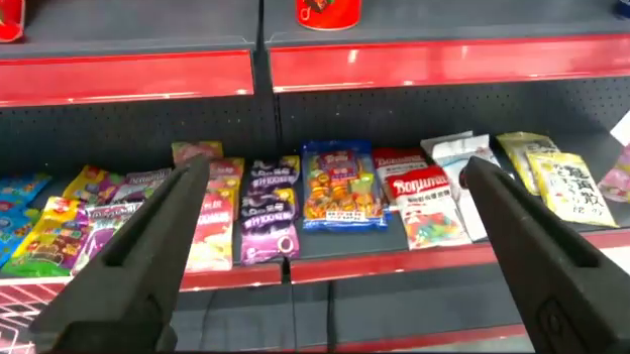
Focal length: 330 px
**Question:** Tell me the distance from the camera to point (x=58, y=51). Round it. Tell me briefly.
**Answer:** Roughly 29 centimetres.

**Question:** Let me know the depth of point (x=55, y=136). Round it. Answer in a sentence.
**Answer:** It's roughly 68 centimetres from the lens.

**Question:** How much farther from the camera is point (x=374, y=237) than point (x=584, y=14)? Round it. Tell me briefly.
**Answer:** Close to 29 centimetres.

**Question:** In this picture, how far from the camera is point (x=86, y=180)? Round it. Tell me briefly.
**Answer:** Depth: 71 centimetres.

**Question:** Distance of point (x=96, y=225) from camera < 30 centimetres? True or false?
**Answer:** false

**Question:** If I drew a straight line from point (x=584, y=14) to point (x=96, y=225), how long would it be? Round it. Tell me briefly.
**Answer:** Best guess: 78 centimetres.

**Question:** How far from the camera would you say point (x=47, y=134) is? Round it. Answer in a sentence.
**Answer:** Point (x=47, y=134) sits about 68 centimetres away.

